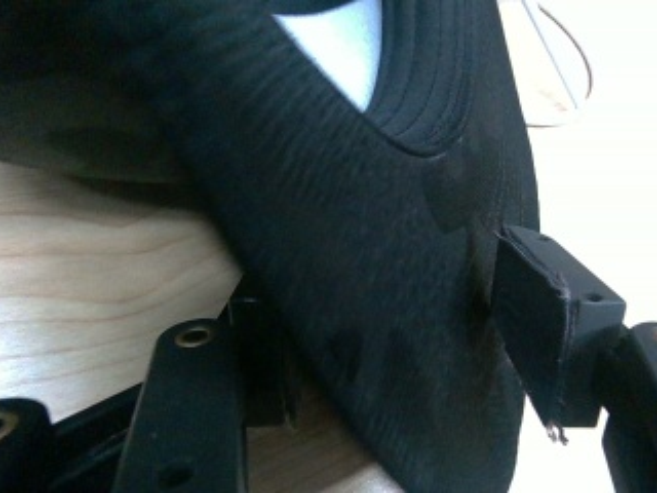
The depth of pixel x=76, y=442 is 6.5 cm.
The distance between the lens and pixel x=226, y=362 is 6.7 cm.
The 3D distance between pixel x=189, y=372 and pixel x=547, y=25 comes to 29.0 cm.
The distance from the camera to pixel x=639, y=266 is 17.7 cm.
